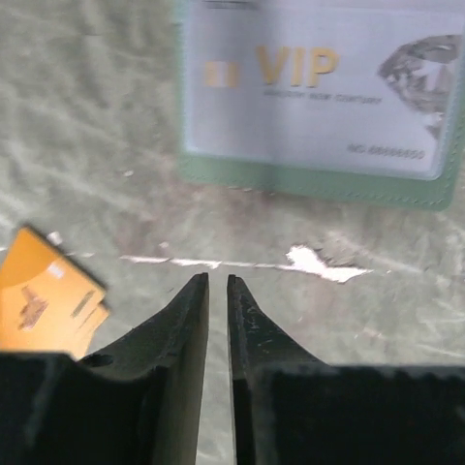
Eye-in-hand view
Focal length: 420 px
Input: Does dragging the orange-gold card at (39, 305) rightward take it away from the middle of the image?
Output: No
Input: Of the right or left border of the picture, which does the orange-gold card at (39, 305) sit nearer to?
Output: Left
